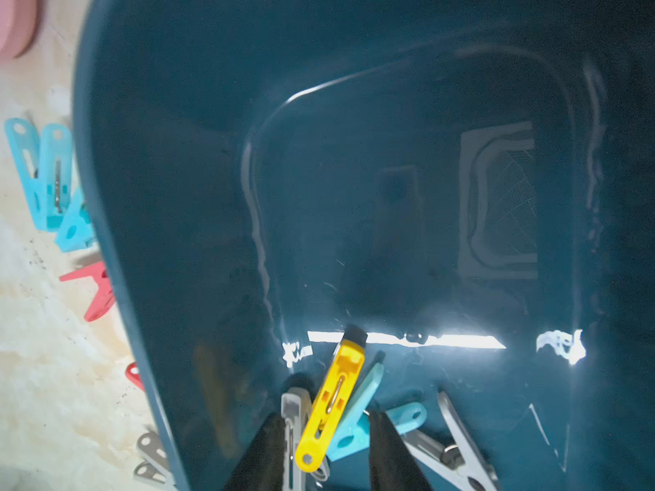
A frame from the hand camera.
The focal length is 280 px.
Looking down the gripper's axis, the fingertips are behind the yellow clothespin @ column 333, row 404 by 2.5 cm.
